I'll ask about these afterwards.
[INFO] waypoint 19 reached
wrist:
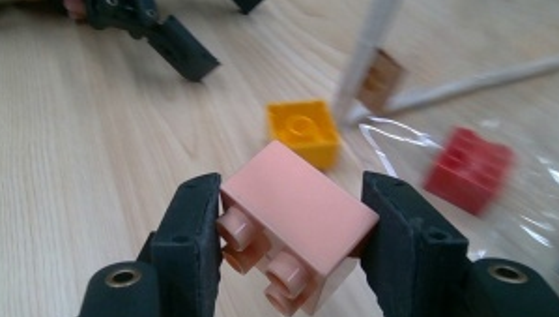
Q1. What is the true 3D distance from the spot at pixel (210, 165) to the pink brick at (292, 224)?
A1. 136 mm

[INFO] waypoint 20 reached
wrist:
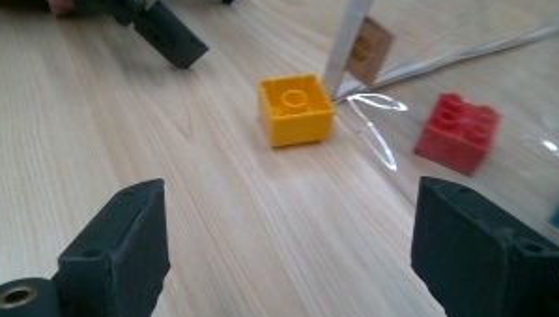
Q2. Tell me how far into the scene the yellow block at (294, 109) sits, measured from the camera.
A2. 207 mm

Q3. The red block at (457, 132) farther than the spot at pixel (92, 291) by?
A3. 141 mm

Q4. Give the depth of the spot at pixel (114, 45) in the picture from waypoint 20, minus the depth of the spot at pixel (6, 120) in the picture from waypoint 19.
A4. 44 mm

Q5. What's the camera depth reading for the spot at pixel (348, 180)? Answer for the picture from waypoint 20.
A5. 202 mm

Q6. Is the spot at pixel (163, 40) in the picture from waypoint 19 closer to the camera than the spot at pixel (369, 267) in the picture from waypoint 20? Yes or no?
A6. no

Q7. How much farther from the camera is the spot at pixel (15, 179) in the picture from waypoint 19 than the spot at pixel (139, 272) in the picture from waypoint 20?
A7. 125 mm

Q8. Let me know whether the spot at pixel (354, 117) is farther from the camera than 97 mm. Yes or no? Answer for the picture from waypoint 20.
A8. yes

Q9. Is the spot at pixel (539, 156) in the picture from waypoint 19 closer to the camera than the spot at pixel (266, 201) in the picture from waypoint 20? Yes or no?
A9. no

